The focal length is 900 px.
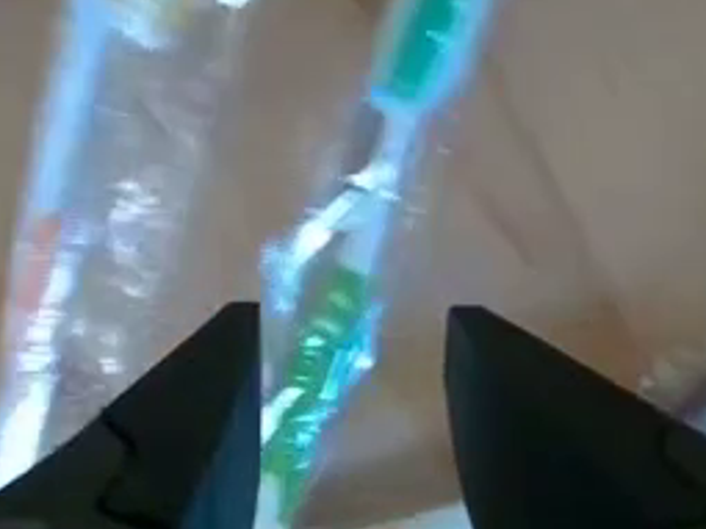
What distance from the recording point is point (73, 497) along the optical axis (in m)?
0.06

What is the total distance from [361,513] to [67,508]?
0.15 metres

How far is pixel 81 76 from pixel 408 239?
0.208 feet

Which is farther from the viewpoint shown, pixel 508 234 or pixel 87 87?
pixel 508 234

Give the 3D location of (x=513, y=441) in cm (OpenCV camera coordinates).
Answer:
(1.5, 1.7, 8.8)

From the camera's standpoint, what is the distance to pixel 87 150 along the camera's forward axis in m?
0.14

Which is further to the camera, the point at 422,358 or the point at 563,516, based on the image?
the point at 422,358

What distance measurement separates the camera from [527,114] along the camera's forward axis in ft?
0.50

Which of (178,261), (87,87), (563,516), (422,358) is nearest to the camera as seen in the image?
(563,516)

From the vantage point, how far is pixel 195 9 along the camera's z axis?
0.13 meters

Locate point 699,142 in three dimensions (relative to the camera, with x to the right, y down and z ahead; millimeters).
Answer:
(60, -22, 161)

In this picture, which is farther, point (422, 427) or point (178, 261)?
point (422, 427)

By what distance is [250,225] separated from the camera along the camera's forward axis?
0.16m

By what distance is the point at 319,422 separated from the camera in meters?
0.18

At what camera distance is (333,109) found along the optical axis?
14.7 centimetres

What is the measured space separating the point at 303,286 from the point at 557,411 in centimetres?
8.8

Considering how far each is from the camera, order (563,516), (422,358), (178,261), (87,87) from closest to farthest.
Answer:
(563,516), (87,87), (178,261), (422,358)

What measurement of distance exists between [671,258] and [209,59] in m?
0.10

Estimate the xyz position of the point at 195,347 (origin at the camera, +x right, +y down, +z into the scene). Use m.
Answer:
(-0.016, 0.008, 0.091)

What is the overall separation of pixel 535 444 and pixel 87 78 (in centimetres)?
8.9

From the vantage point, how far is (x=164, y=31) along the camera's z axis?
0.439ft

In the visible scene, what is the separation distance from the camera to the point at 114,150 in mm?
143

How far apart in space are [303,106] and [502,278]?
0.05 metres
